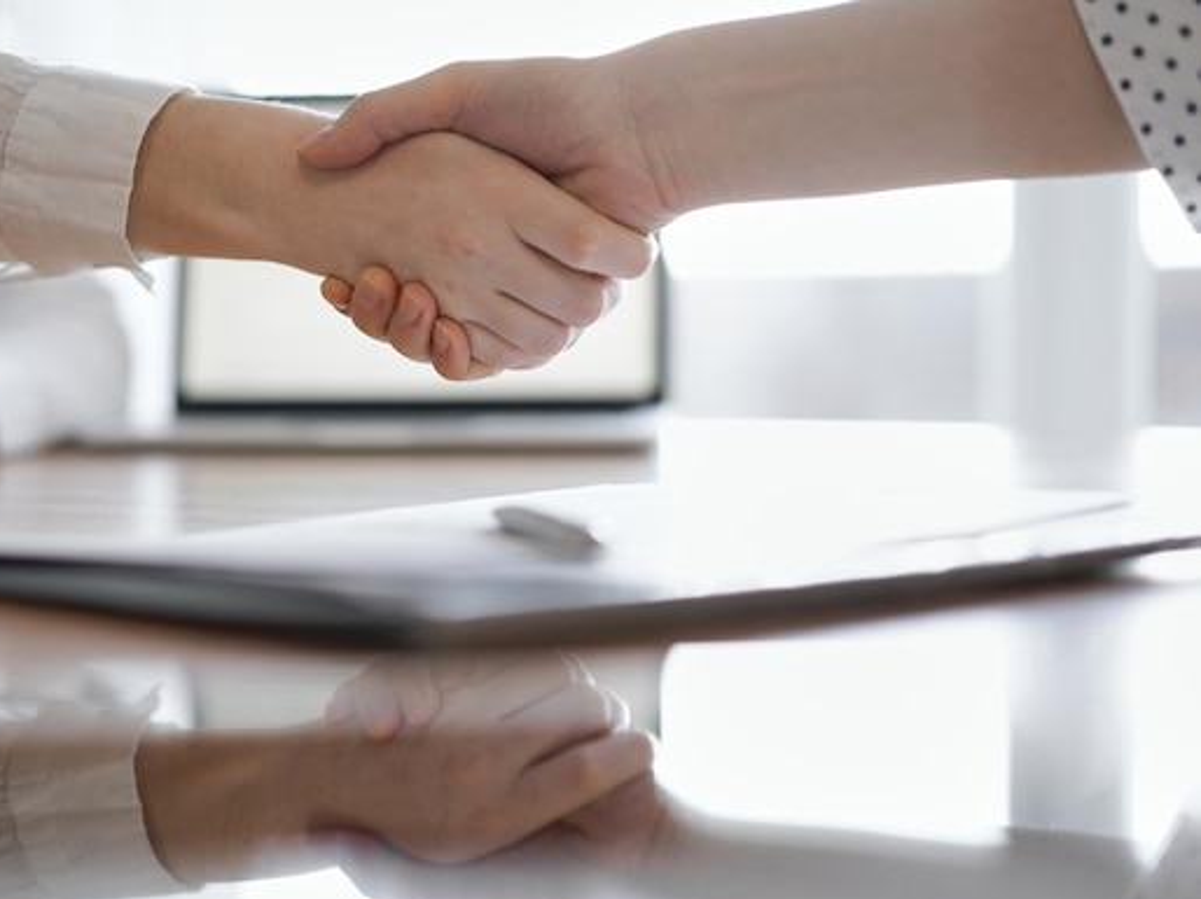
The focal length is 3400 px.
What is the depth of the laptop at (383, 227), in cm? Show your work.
Edge pixels: (128, 242), (649, 245)
True span ≈ 25.1 cm
Span in pixels = √((649 − 128)² + (245 − 242)²) = 521 px
Distance from the camera = focal length × true span / span in pixels = 3400 × 25.1 / 521 = 163.8 cm
